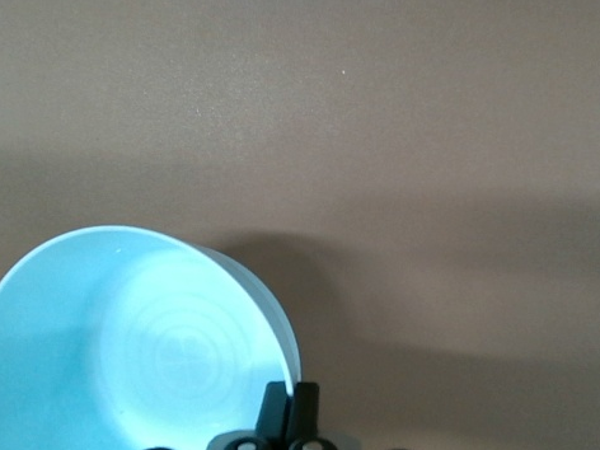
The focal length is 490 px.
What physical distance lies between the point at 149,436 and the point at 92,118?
144mm

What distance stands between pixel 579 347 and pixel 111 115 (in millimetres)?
232

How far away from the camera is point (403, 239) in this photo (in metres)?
0.211

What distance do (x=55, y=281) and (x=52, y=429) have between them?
0.181 ft

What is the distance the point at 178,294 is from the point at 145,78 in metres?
0.100

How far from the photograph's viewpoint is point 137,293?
0.201m

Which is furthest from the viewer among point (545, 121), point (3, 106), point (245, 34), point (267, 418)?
point (3, 106)

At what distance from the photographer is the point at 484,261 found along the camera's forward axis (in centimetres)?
20.5

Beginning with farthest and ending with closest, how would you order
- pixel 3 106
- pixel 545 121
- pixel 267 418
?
pixel 3 106, pixel 545 121, pixel 267 418

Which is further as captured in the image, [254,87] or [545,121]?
[254,87]

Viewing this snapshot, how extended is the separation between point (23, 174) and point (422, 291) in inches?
7.81

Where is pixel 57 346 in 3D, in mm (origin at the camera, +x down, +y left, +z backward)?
(46, 92, -191)

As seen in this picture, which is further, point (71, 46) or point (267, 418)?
point (71, 46)

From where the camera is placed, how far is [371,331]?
21.8 cm

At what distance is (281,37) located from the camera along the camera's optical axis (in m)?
0.212

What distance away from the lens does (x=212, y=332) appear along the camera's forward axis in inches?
7.96

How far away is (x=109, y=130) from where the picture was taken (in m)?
0.233

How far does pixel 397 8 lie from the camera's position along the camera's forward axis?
20.0cm

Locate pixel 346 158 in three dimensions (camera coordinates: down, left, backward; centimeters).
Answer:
(-2.9, -2.0, -21.2)

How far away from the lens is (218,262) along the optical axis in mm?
162

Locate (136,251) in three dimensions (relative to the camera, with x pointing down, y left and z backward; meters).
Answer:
(0.010, 0.063, -0.192)

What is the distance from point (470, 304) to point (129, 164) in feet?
0.549

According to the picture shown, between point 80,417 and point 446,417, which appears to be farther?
point 446,417
